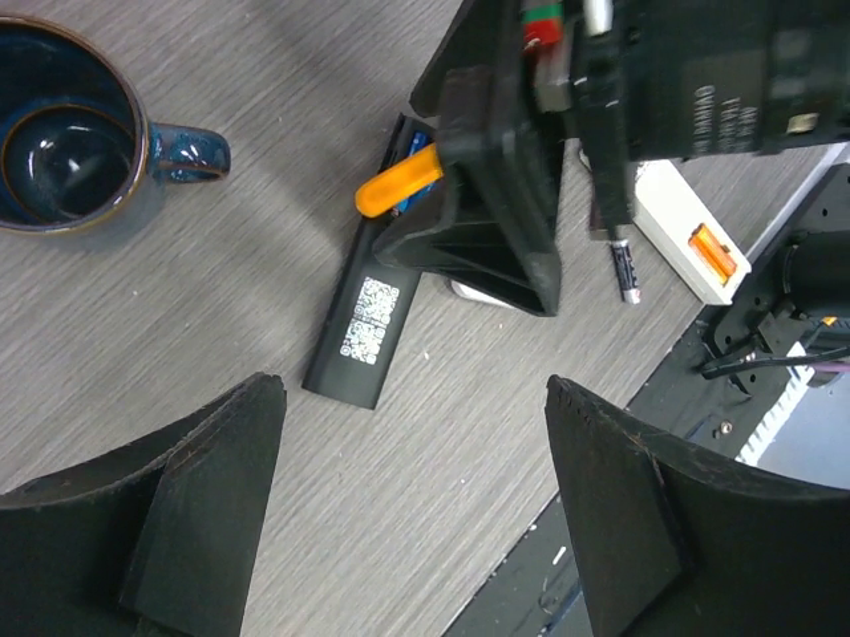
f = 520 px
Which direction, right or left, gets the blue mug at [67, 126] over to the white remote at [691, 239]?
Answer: Right.
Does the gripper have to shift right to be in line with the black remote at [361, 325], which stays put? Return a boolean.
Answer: False
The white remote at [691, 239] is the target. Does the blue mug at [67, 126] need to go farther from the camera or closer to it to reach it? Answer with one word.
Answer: Farther.
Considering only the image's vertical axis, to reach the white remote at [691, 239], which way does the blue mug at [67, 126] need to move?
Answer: Down.
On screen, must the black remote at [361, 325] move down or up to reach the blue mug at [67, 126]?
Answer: Up.
